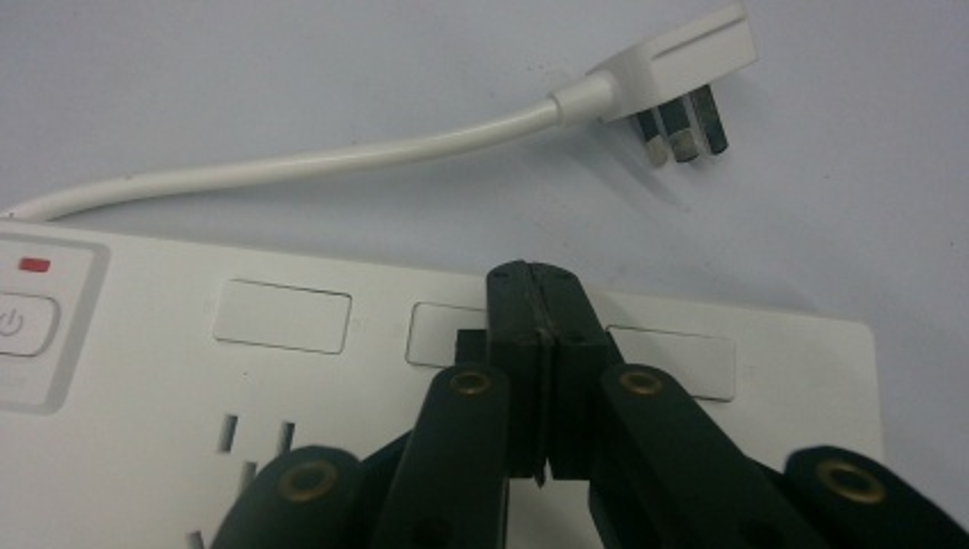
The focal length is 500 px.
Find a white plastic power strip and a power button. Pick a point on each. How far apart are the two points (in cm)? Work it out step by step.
White plastic power strip: at (197, 355), depth ≈ 11.1 cm
Power button: at (28, 312), depth ≈ 11.0 cm
Gap across the image ≈ 3.9 cm
Depth gap = 11.1 − 11.0 = 0.1 cm
Distance = √(gap across the image² + depth gap²) = √(3.9² + 0.1²) = 3.9 cm
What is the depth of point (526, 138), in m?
0.151
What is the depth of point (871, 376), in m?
0.111
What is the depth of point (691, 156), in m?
0.134
